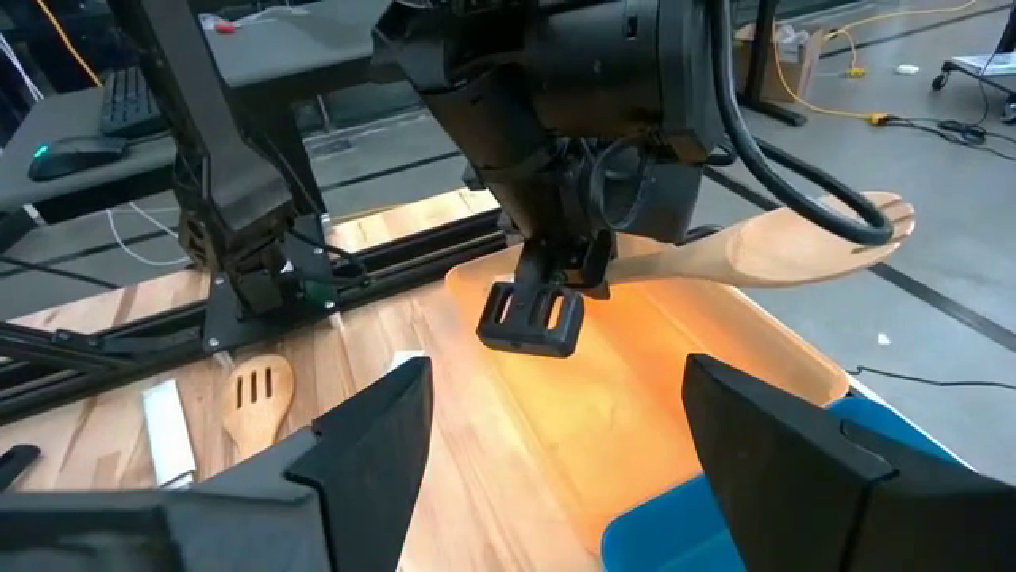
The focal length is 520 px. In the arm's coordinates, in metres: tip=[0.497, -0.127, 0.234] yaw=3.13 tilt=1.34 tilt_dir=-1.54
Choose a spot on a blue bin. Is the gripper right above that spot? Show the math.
Blue bin: pixel (669, 537)
Going straight down, the gripper lands: below the image
Error right in the image ≈ 0.043 m
Error up in the image ≈ 0.077 m
Image right, in the arm's axes = (cos(yaw), sin(yaw)) = (cos(3.13), sin(3.13)) = (-1.000, 0.012)
Image up, in the arm's axes = (-sin(yaw), cos(yaw)) = (-0.012, -1.000)
Move = error right × image right + error up × image up = 0.043 × (-1.000, 0.012) + 0.077 × (-0.012, -1.000) = (-0.044, -0.076) m
New position = tip + move = (0.497, -0.127) + (-0.044, -0.076) = (0.453, -0.203) m
Distance to move = √((-0.044)² + (-0.076)²) = 0.088 m
Lined up (within 0.02 m)? 0.088 ≥ 0.02, so no
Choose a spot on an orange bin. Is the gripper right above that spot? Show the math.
Orange bin: pixel (594, 402)
Going straight down, the gripper lands: below the image
Error right in the image ≈ 0.014 m
Error up in the image ≈ 0.198 m
Image right, in the arm's axes = (cos(yaw), sin(yaw)) = (cos(3.13), sin(3.13)) = (-1.000, 0.012)
Image up, in the arm's axes = (-sin(yaw), cos(yaw)) = (-0.012, -1.000)
Move = error right × image right + error up × image up = 0.014 × (-1.000, 0.012) + 0.198 × (-0.012, -1.000) = (-0.016, -0.198) m
New position = tip + move = (0.497, -0.127) + (-0.016, -0.198) = (0.481, -0.325) m
Distance to move = √((-0.016)² + (-0.198)²) = 0.199 m
Lined up (within 0.02 m)? 0.199 ≥ 0.02, so no
